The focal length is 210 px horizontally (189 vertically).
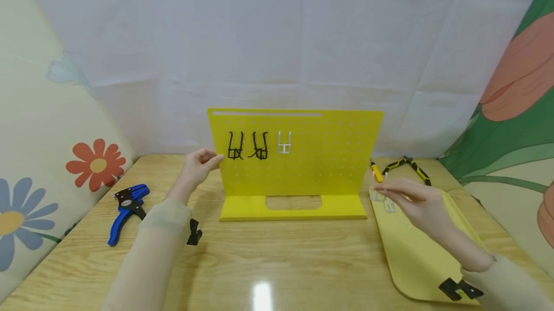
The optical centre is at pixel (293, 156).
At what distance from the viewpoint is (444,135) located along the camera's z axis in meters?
0.657

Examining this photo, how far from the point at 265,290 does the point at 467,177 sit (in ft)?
2.105

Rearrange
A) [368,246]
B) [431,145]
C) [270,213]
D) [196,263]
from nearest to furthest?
[196,263], [368,246], [270,213], [431,145]

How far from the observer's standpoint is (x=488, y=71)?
0.549 metres

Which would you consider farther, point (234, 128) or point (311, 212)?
point (311, 212)

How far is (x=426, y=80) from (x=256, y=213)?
591 millimetres

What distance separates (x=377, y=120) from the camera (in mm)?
462

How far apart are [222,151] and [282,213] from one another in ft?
0.725

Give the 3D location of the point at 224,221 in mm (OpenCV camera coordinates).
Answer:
(-161, 170, 495)

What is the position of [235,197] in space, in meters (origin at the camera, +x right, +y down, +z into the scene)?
(-0.152, 0.120, 0.556)

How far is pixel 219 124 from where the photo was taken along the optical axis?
1.421 feet

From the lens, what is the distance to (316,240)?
0.471 meters

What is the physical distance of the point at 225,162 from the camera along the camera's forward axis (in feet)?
1.602

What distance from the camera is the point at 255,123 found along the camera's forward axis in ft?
1.446

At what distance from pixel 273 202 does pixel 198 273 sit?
0.751ft

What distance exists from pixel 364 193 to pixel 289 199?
206 millimetres

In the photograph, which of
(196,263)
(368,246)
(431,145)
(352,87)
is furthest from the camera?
(431,145)

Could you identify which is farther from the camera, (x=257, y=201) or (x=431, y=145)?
(x=431, y=145)

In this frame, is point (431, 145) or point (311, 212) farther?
point (431, 145)

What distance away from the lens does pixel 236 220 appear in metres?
0.500

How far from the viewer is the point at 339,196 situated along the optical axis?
0.577 m

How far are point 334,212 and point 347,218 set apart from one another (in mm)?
34

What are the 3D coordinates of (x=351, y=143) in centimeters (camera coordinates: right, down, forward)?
(13.5, -3.3, 49.0)
